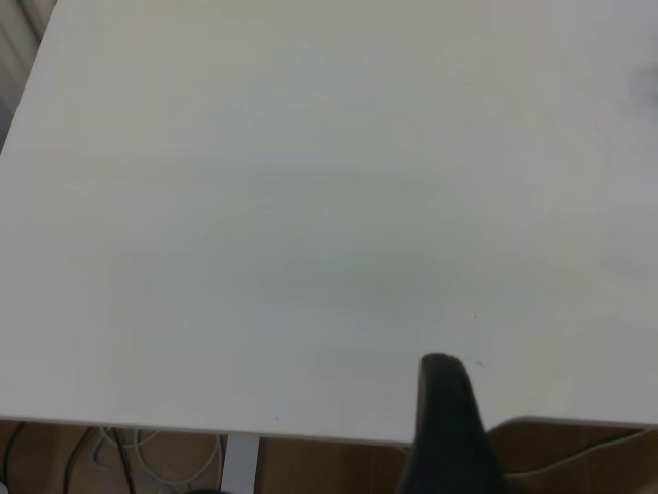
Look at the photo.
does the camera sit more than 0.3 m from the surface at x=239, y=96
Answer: yes
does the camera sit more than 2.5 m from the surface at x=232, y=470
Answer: no
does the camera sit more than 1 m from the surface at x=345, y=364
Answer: no
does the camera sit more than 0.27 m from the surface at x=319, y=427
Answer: yes
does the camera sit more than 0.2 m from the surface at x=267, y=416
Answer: yes
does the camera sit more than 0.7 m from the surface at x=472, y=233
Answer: no
